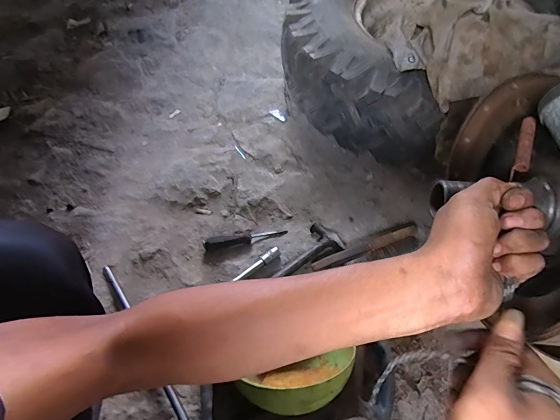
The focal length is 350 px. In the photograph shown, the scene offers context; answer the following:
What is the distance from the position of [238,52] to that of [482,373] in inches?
37.88

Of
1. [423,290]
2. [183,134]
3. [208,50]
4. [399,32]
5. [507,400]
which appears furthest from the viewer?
[208,50]

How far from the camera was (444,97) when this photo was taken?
582mm

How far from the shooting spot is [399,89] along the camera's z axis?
65.0cm

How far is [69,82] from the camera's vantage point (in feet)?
2.84

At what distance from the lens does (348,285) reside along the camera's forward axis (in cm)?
25.5

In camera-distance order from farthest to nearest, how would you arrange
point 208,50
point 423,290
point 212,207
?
point 208,50, point 212,207, point 423,290

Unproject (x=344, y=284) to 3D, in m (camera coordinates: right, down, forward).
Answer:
(0.047, 0.054, 0.256)

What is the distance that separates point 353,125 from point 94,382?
61.1cm

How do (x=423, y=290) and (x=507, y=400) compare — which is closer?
(x=507, y=400)

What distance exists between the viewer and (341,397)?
487 mm

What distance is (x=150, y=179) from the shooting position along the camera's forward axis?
0.76 meters

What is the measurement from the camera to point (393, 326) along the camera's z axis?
0.25 meters

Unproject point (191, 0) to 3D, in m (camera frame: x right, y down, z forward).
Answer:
(-0.261, -0.618, 1.043)

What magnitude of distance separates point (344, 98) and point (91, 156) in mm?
565

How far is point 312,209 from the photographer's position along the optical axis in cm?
76.6

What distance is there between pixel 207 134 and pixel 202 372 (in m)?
0.68

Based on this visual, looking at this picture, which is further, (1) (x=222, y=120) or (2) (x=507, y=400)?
(1) (x=222, y=120)

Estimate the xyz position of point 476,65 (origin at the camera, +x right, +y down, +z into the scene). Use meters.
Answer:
(0.318, -0.233, 0.570)

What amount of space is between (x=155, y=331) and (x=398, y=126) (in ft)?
1.93

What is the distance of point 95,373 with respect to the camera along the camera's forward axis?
8.92 inches

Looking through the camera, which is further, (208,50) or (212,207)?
(208,50)

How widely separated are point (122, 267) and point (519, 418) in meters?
0.64
